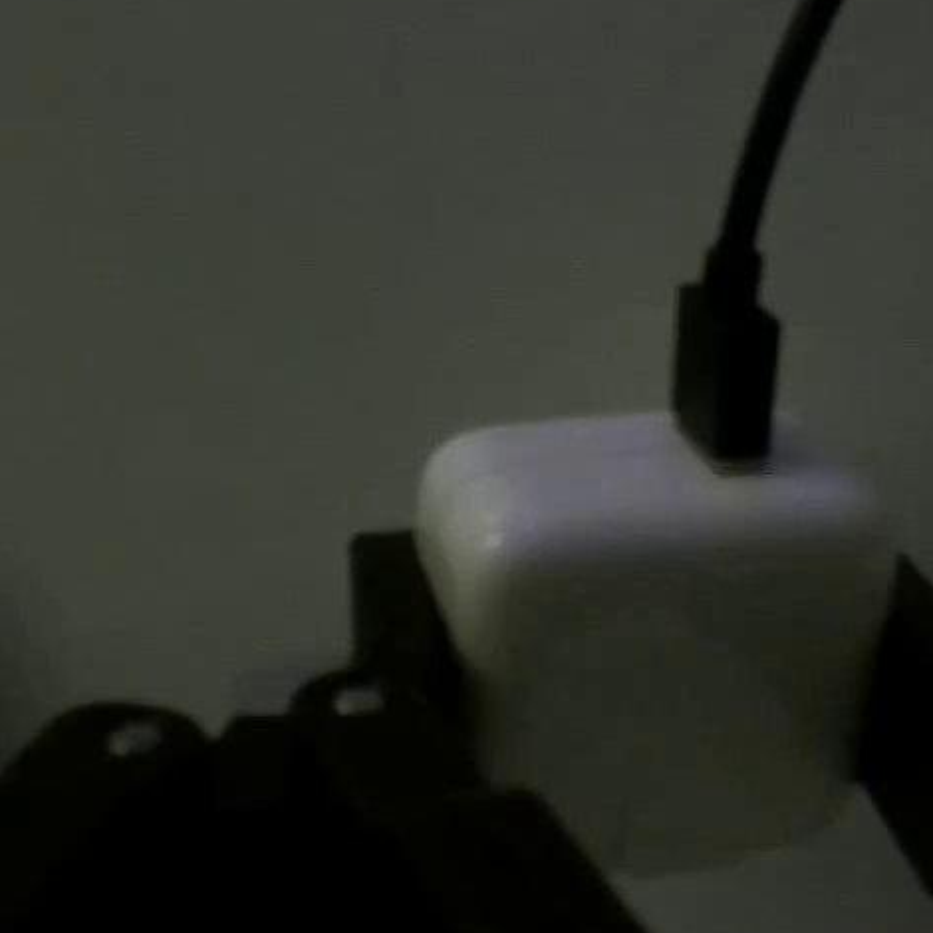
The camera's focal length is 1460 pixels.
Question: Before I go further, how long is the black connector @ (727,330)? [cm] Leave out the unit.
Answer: 2.0

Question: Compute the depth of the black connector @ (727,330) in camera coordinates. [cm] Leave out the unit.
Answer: 14.1

